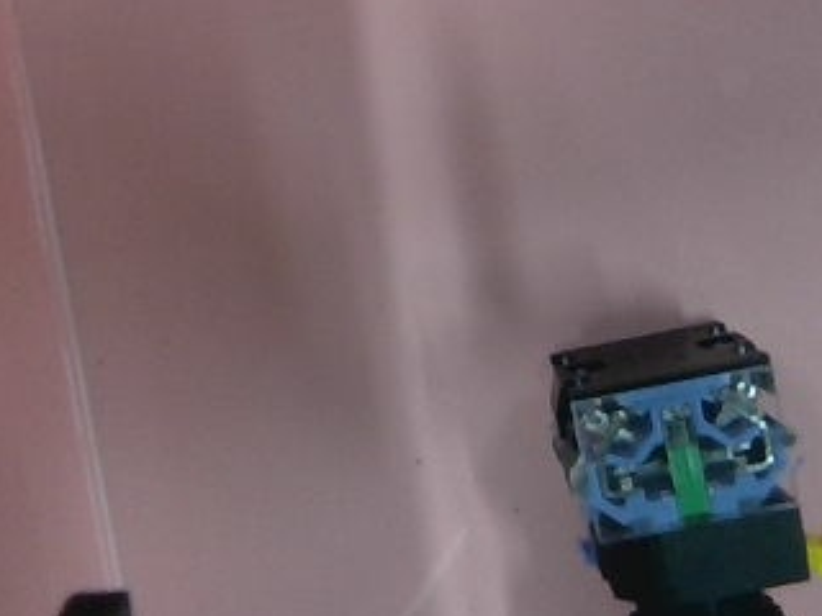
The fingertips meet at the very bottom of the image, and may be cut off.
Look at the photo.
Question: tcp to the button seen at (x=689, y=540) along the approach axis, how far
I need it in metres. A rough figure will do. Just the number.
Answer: 0.03

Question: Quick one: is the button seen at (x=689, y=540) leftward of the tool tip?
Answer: Nope

